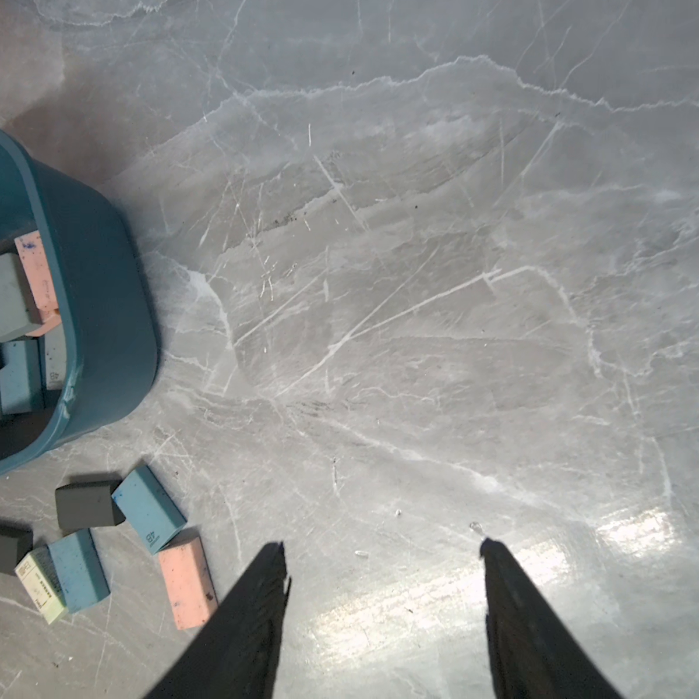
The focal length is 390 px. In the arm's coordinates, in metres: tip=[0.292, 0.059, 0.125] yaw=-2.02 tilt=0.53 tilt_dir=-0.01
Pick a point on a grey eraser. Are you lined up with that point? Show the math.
Grey eraser: at (2, 287)
Where the gripper would land: (440, 448)
Offset right in the picture ≈ -0.252 m
Offset up in the picture ≈ 0.081 m
Picture right, in the arm's axes = (cos(yaw), sin(yaw)) = (cos(-2.02), sin(-2.02)) = (-0.434, -0.901)
Picture up, in the arm's axes = (-sin(yaw), cos(yaw)) = (0.901, -0.434)
Move = offset right × picture right + offset up × picture up = -0.252 × (-0.434, -0.901) + 0.081 × (0.901, -0.434) = (0.182, 0.192) m
Target = tip + move = (0.292, 0.059) + (0.182, 0.192) = (0.474, 0.251) m
Distance to move = √(0.182² + 0.192²) = 0.265 m
Lined up (within 0.02 m)? 0.265 ≥ 0.02, so no
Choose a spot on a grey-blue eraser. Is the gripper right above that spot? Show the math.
Grey-blue eraser: at (149, 511)
Where the gripper would land: (440, 448)
Offset right in the picture ≈ -0.173 m
Offset up in the picture ≈ -0.044 m
Picture right, in the arm's axes = (cos(yaw), sin(yaw)) = (cos(-2.02), sin(-2.02)) = (-0.434, -0.901)
Picture up, in the arm's axes = (-sin(yaw), cos(yaw)) = (0.901, -0.434)
Move = offset right × picture right + offset up × picture up = -0.173 × (-0.434, -0.901) + (-0.044) × (0.901, -0.434) = (0.035, 0.175) m
Target = tip + move = (0.292, 0.059) + (0.035, 0.175) = (0.327, 0.234) m
Distance to move = √(0.035² + 0.175²) = 0.178 m
Lined up (within 0.02 m)? 0.178 ≥ 0.02, so no
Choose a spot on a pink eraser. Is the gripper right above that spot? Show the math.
Pink eraser: at (184, 569)
Where the gripper would land: (440, 448)
Offset right in the picture ≈ -0.149 m
Offset up in the picture ≈ -0.073 m
Picture right, in the arm's axes = (cos(yaw), sin(yaw)) = (cos(-2.02), sin(-2.02)) = (-0.434, -0.901)
Picture up, in the arm's axes = (-sin(yaw), cos(yaw)) = (0.901, -0.434)
Move = offset right × picture right + offset up × picture up = -0.149 × (-0.434, -0.901) + (-0.073) × (0.901, -0.434) = (-0.001, 0.166) m
Target = tip + move = (0.292, 0.059) + (-0.001, 0.166) = (0.291, 0.225) m
Distance to move = √((-0.001)² + 0.166²) = 0.166 m
Lined up (within 0.02 m)? 0.166 ≥ 0.02, so no
